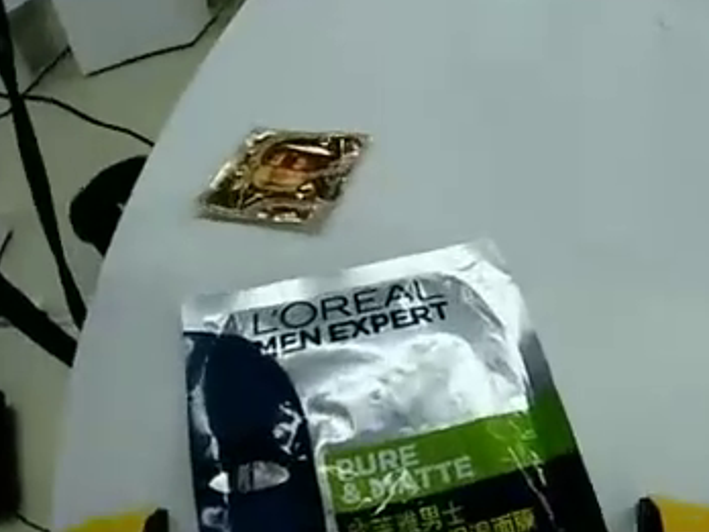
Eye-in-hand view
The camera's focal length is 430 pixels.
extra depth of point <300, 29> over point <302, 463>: 19.3 cm
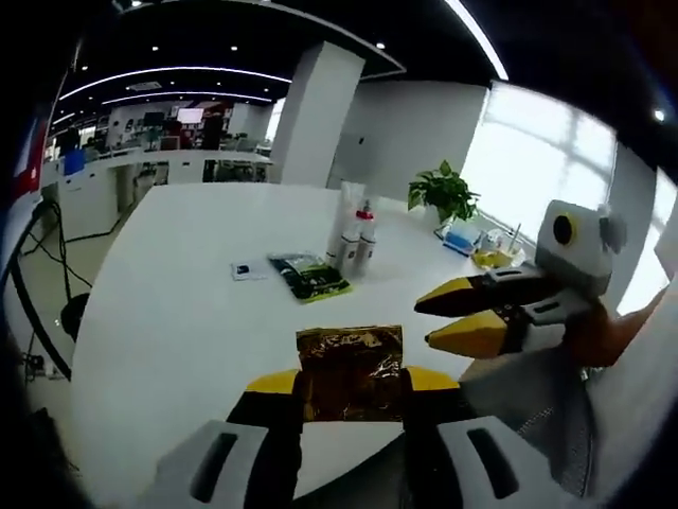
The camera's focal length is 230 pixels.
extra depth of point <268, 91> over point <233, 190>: 354.4 cm
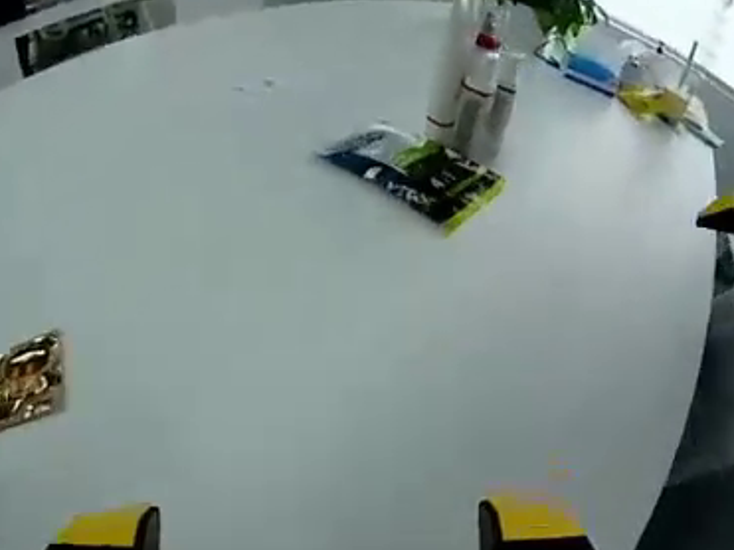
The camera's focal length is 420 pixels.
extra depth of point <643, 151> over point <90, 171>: 23.8 cm
